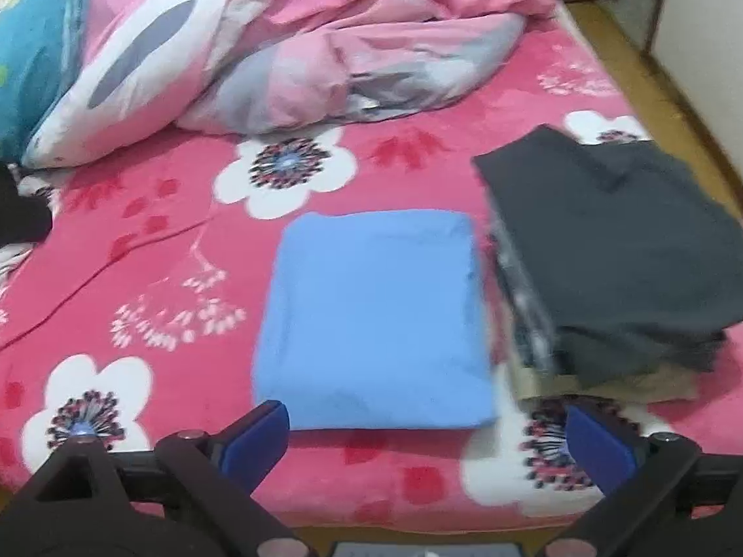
What's farther from the viewpoint: the black cloth seen at (634,268) or the blue garment seen at (372,336)? Reply in plain English.
Of the black cloth seen at (634,268) and the blue garment seen at (372,336), the more remote from the camera is the blue garment.
width check, the blue garment seen at (372,336) vs 600 mm: is it wider
no
What's the z-distance of the pink floral bedspread seen at (121,333) from the camera? Reply in plain English.
Measured from the camera, the pink floral bedspread seen at (121,333) is 596 mm away.
Which has the larger depth value, the blanket seen at (306,8) or the beige garment seen at (670,383)? Reply in plain English.
Comparing the beige garment seen at (670,383) and the blanket seen at (306,8), the more distant object is the blanket.
